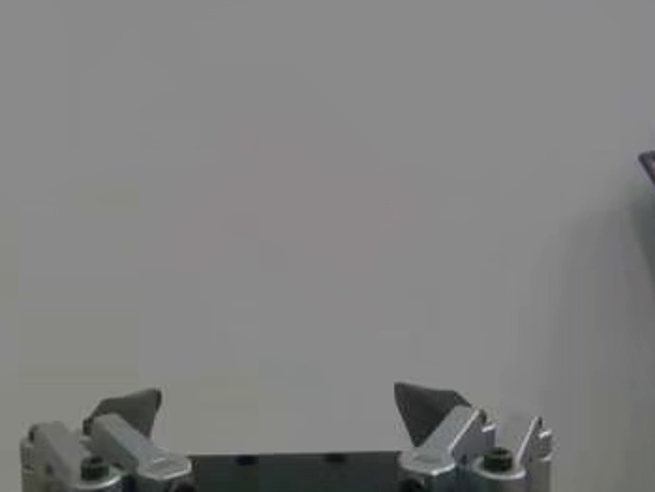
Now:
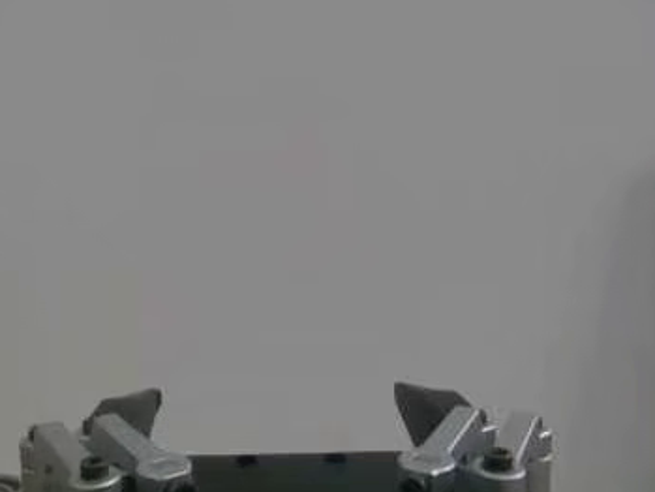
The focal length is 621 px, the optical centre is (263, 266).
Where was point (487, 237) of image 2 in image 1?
[435, 286]
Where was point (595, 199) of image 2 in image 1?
[538, 243]
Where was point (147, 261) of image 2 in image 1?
[95, 326]
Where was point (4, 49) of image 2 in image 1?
out of view
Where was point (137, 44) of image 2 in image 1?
[78, 105]
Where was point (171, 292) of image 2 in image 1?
[121, 356]
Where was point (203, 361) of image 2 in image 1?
[156, 426]
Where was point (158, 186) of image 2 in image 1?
[104, 249]
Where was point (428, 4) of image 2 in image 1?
[367, 57]
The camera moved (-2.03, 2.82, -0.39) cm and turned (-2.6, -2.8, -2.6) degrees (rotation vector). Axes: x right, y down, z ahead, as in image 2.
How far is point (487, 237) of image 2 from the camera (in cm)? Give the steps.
In image 1: (435, 286)
Lens distortion: small
Without the rotation = (435, 286) rotated by (2.6, 2.8, 2.6) degrees = (468, 266)
Shift in y = 266 − 237 = 29 px
Pixels from centre = 266 − 266 = 0 px
Depth = (focal length × move down − pixels from centre × move ahead) ÷ shift = (621 × 2.82 − 0 × (-0.39)) ÷ 29 = (1751.22 − 0) ÷ 29 = 1751.22 ÷ 29 = 60.4 cm
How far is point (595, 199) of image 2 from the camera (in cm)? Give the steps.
In image 1: (538, 243)
Lens distortion: small
Without the rotation = (538, 243) rotated by (2.6, 2.8, 2.6) degrees = (577, 227)
Shift in y = 227 − 199 = 28 px
Pixels from centre = 227 − 266 = -39 px
Depth = (focal length × move down − pixels from centre × move ahead) ÷ shift = (621 × 2.82 − (-39) × (-0.39)) ÷ 28 = (1751.22 − 15.21) ÷ 28 = 1736.01 ÷ 28 = 62.0 cm
